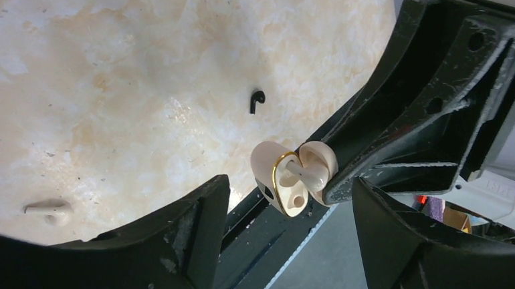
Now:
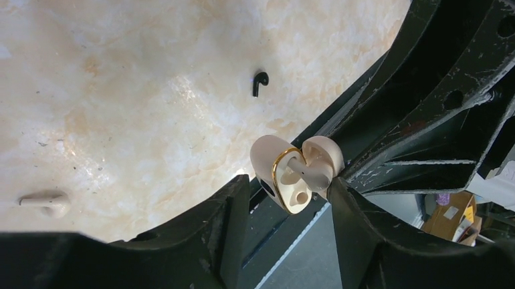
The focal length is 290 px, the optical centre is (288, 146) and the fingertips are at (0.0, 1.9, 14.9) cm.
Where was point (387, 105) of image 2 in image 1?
[376, 114]
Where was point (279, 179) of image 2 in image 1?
[278, 181]
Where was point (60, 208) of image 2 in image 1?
[63, 217]
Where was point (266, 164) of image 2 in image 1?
[264, 167]
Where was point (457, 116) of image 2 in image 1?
[438, 121]
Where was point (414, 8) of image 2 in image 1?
[398, 28]
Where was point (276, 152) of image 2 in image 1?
[275, 156]
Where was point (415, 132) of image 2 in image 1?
[401, 135]
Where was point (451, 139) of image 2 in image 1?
[434, 144]
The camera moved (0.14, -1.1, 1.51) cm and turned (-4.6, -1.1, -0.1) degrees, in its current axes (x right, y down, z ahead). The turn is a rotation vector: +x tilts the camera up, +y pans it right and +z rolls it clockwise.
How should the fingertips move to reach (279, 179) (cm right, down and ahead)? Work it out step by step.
Same point in image 1: (278, 181)
Lens distortion: small
Corrected for the turn = (278, 181) rotated by (4.6, 1.1, 0.1) degrees = (284, 158)
Parallax in y = 158 - 179 = -21 px
Pixels from centre = 158 - 146 = 12 px
Depth = (focal length * move down - pixels from centre * move ahead) / parallax = (290 * (-1.1) - 12 * 1.51) / (-21) = (-319 - 18.12) / (-21) = -337.12 / (-21) = 16.1 cm
Right of the camera = (x - centre x) * depth / focal length = (279 - 288) * 16.1 / 290 = -0.5 cm
Down from the camera = (y - centre y) * depth / focal length = (179 - 146) * 16.1 / 290 = 1.8 cm
From the fingertips = (right, down, depth) - fingertips = (-0.5, 1.8, 16.1) - (0.0, 1.9, 14.9) = (-0.5, -0.1, 1.2) cm
Between the fingers? maybe
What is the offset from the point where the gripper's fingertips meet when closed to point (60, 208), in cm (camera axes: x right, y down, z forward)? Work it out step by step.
Same point in image 1: (63, 217)
Lens distortion: small
Corrected for the turn = (63, 217) rotated by (4.6, 1.1, 0.1) degrees = (75, 192)
Parallax in y = 192 - 208 = -16 px
Pixels from centre = 192 - 146 = 46 px
Depth = (focal length * move down - pixels from centre * move ahead) / parallax = (290 * (-1.1) - 46 * 1.51) / (-16) = (-319 - 69.46) / (-16) = -388.46 / (-16) = 24.3 cm
Right of the camera: about -19.4 cm
Down from the camera: about 5.2 cm
From the fingertips = (right, down, depth) - fingertips = (-19.4, 5.2, 24.3) - (0.0, 1.9, 14.9) = (-19.4, 3.3, 9.4) cm
Between the fingers? no
